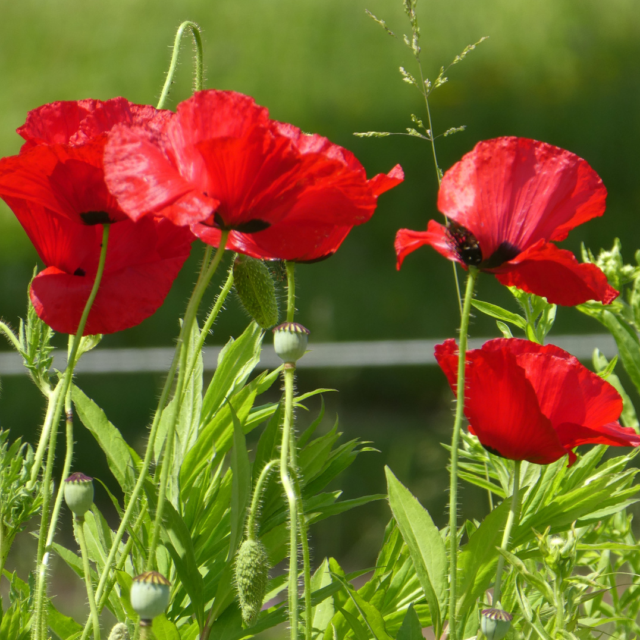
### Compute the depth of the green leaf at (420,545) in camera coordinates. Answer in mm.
About 443 millimetres.

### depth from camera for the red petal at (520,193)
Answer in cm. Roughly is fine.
About 45 centimetres.

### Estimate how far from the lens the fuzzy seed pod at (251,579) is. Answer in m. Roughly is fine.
About 0.41 metres.

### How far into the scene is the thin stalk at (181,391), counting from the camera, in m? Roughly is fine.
About 0.40 metres.

